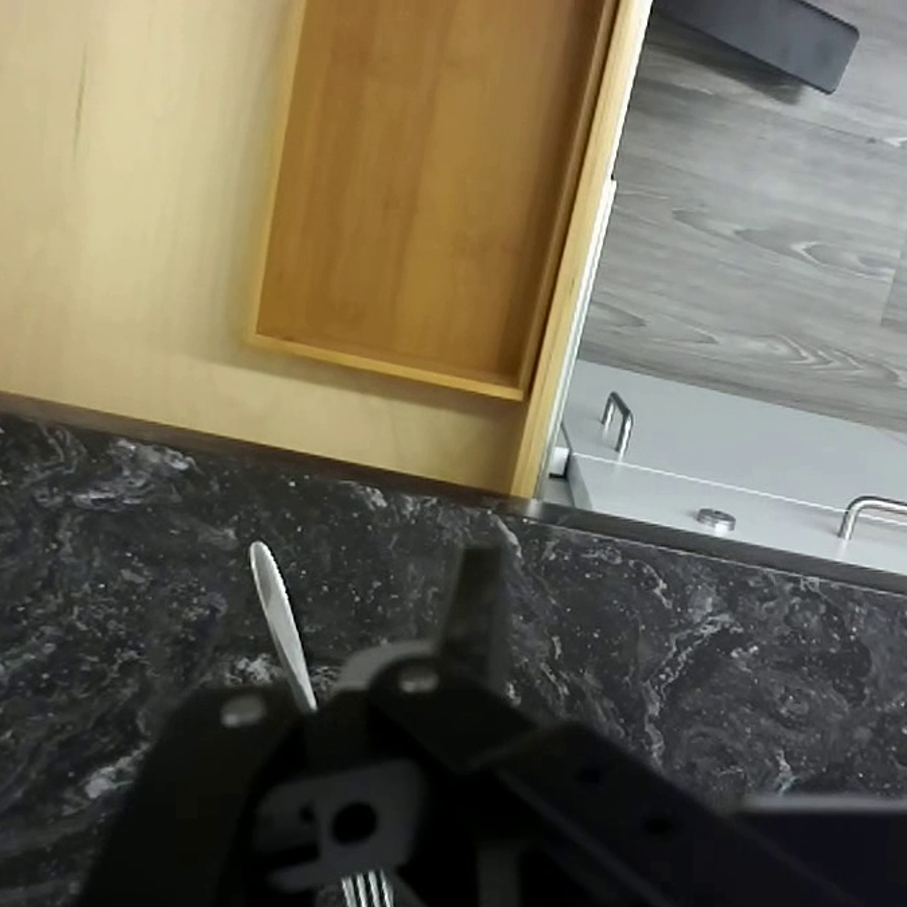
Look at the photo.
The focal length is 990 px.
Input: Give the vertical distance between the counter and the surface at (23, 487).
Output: 0.0 in
